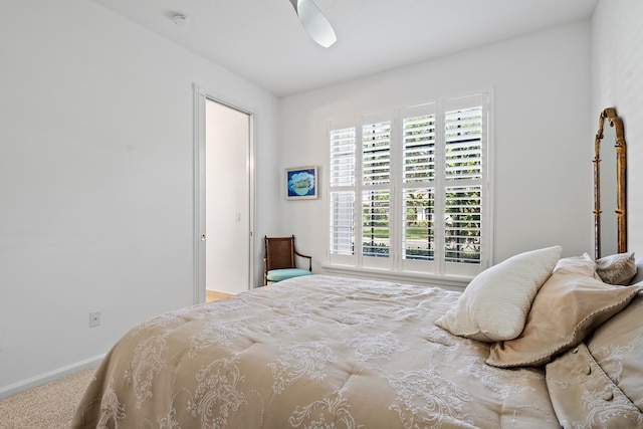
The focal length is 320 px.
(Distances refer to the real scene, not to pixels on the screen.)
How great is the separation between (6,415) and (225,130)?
3.67 meters

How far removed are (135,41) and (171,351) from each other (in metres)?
2.68

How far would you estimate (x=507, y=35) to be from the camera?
2.89 meters

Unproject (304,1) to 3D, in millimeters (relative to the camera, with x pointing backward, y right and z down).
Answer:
(-1621, -84, -1084)

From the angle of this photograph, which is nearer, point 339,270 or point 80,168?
point 80,168

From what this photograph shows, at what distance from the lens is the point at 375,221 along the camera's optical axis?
3639 millimetres

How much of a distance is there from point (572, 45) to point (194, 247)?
387 centimetres

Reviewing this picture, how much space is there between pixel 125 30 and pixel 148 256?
74.6 inches

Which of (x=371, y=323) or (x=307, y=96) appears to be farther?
(x=307, y=96)

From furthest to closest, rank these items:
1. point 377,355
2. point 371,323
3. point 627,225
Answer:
point 627,225, point 371,323, point 377,355

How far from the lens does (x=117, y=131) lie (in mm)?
2580

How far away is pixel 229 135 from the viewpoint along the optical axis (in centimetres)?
455

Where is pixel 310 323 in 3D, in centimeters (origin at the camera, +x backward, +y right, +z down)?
(-141, -5, 48)

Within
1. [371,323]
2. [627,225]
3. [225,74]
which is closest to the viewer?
[371,323]

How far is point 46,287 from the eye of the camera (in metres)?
2.18

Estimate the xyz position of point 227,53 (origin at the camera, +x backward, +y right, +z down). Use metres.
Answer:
(-3.20, -0.94, -1.62)

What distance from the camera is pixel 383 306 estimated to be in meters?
1.67

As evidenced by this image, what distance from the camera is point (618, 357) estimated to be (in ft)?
2.48

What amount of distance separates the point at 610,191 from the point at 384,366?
2114 mm

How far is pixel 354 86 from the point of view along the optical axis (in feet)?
12.5

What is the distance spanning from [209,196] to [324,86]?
227cm

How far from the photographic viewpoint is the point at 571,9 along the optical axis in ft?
8.30

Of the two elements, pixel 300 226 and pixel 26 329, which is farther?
pixel 300 226
